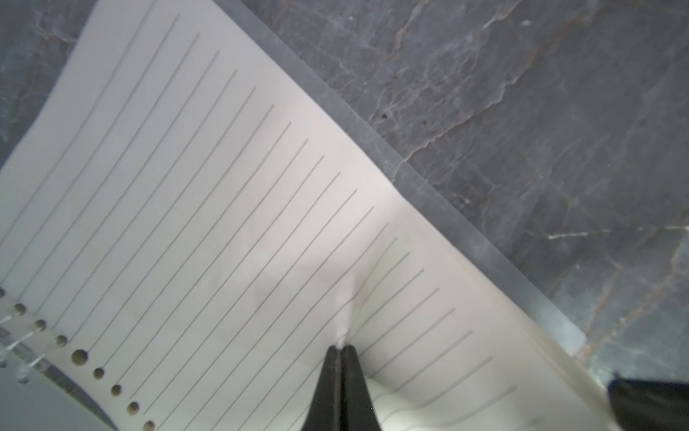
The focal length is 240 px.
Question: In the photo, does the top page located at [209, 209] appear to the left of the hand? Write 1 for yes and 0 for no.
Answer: 1

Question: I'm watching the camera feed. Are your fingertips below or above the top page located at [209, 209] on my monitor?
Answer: below

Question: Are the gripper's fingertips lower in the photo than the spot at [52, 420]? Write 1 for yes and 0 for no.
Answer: 0

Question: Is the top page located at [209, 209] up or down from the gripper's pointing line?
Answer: up

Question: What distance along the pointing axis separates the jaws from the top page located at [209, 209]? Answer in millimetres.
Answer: 23 millimeters

